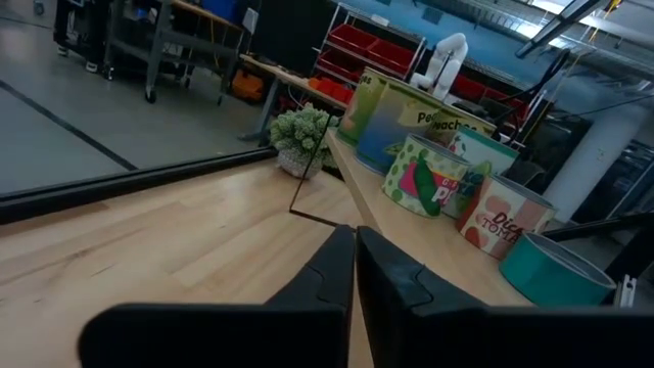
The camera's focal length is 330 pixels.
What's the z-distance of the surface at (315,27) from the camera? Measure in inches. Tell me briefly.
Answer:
Around 177.2 in.
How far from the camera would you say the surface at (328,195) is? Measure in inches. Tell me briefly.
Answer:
Somewhere near 26.6 in.
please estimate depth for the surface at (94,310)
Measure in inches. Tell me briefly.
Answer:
Estimated at 10.0 in.
